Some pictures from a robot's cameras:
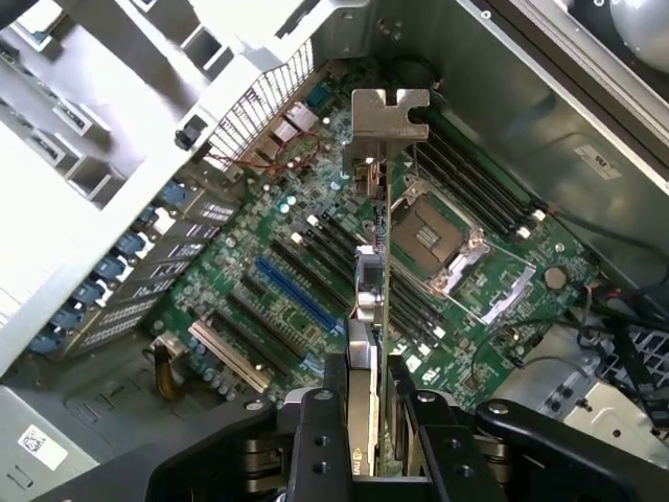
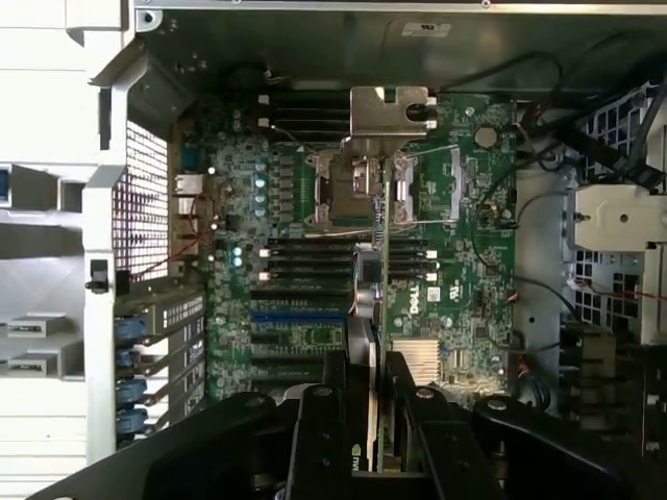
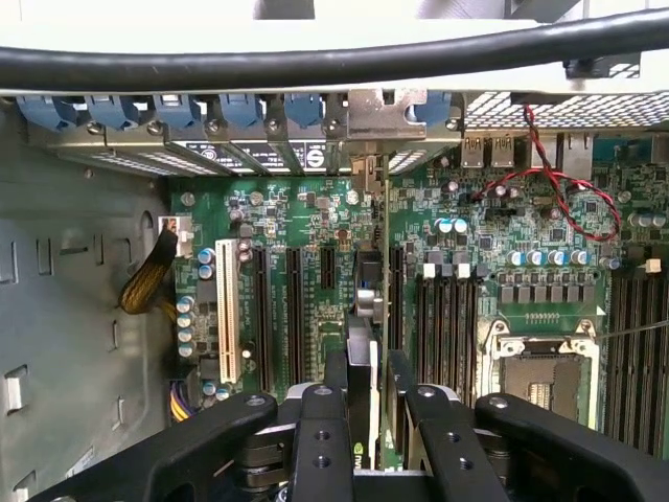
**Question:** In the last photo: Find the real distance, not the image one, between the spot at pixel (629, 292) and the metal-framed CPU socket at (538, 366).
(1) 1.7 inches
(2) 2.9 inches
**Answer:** 2

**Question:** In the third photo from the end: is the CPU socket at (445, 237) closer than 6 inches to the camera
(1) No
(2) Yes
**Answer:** 1

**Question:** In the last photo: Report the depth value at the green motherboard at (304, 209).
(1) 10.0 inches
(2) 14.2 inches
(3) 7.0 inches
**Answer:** 1

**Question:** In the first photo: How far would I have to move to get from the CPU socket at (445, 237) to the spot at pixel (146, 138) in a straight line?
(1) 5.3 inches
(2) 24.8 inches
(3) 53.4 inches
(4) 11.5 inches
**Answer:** 4

